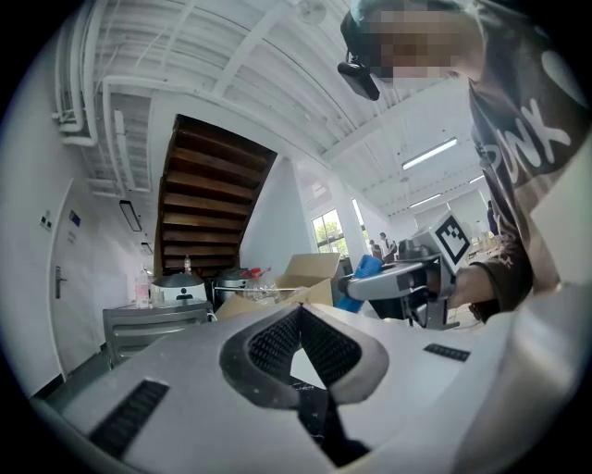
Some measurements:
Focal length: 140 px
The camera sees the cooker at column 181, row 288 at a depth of 1.0 meters.
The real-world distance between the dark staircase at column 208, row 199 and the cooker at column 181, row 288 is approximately 1.2 meters.
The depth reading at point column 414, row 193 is 3.8 meters.
